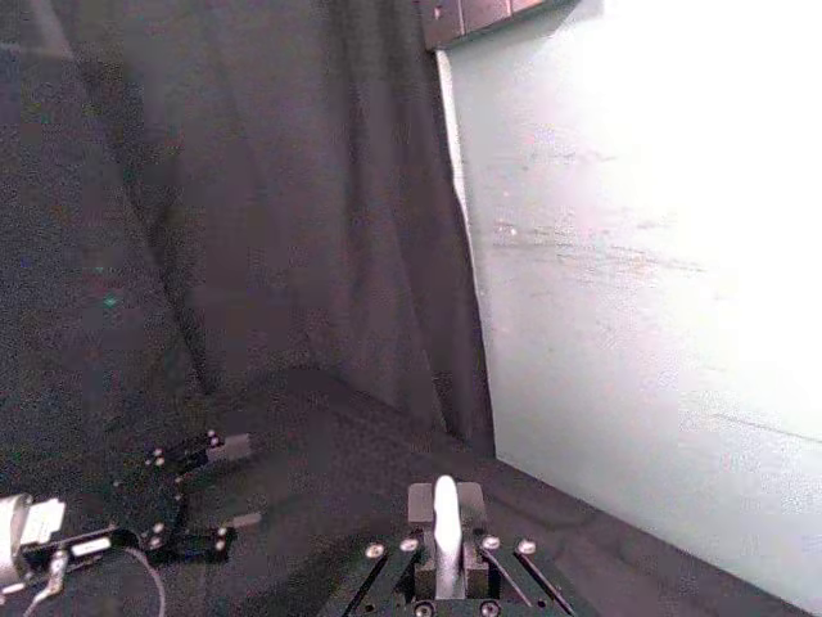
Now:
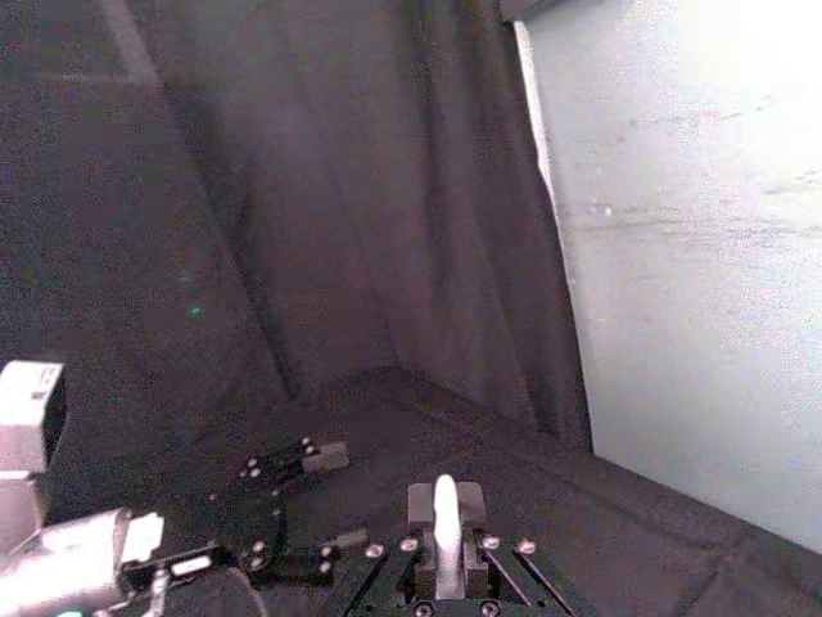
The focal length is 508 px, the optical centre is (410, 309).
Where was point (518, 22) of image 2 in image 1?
[440, 51]
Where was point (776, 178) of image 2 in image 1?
[646, 214]
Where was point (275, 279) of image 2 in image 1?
[194, 275]
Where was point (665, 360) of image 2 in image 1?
[557, 369]
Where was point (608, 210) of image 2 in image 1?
[513, 230]
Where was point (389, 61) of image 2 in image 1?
[319, 74]
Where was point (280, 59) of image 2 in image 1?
[211, 62]
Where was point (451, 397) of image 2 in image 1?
[360, 396]
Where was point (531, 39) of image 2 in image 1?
[450, 69]
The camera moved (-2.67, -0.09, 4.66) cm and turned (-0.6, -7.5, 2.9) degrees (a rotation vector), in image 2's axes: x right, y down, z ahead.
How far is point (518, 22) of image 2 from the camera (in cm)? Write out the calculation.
In image 1: (440, 51)
Lens distortion: small
Without the rotation = (440, 51) rotated by (0.6, 7.5, -2.9) degrees = (494, 37)
Parallax in x = 494 - 518 = -24 px
Pixels from centre = 494 - 410 = 84 px
Depth = (focal length × move right - pixels from centre × move ahead) / parallax = (508 × (-2.67) - 84 × 4.66) / (-24) = (-1356.36 - 391.44) / (-24) = -1747.8 / (-24) = 72.8 cm
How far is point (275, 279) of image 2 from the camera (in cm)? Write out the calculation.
In image 1: (194, 275)
Lens distortion: small
Without the rotation = (194, 275) rotated by (0.6, 7.5, -2.9) degrees = (267, 280)
Parallax in x = 267 - 275 = -8 px, too small to triangulate
Estimated depth ≈ 77.7 cm
